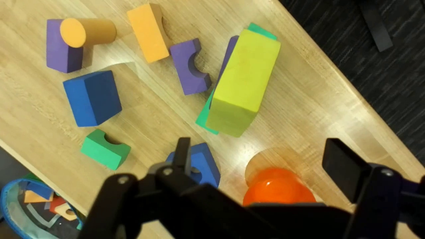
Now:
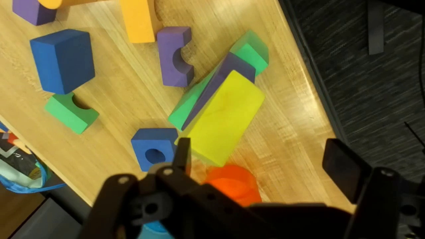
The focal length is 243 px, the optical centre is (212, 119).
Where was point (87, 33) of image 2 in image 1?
[110, 71]
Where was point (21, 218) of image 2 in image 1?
out of view
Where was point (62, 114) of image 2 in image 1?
[97, 153]
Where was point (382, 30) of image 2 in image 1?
[383, 26]
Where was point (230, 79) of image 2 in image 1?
[243, 35]
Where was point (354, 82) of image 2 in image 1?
[375, 83]
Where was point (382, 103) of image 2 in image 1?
[413, 97]
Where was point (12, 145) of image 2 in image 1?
[54, 214]
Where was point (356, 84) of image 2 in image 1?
[378, 84]
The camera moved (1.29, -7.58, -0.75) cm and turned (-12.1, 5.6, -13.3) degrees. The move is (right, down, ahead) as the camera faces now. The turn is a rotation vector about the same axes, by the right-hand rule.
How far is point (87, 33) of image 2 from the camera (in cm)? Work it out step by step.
Match in image 1: (110, 71)
Lens distortion: small
Without the rotation = (110, 71) rotated by (12.1, -5.6, 13.3) degrees = (93, -18)
Disparity in y = -18 − 33 = -51 px
Pixels from centre = -18 − 119 = -137 px
Depth = (focal length × move down − pixels from centre × move ahead) / disparity = (243 × (-7.58) − (-137) × (-0.75)) / (-51) = (-1841.94 − 102.75) / (-51) = -1944.69 / (-51) = 38.1 cm
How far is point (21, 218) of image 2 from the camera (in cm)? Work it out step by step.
Match in image 1: out of view, so can't triangulate
Depth ≈ 228.6 cm
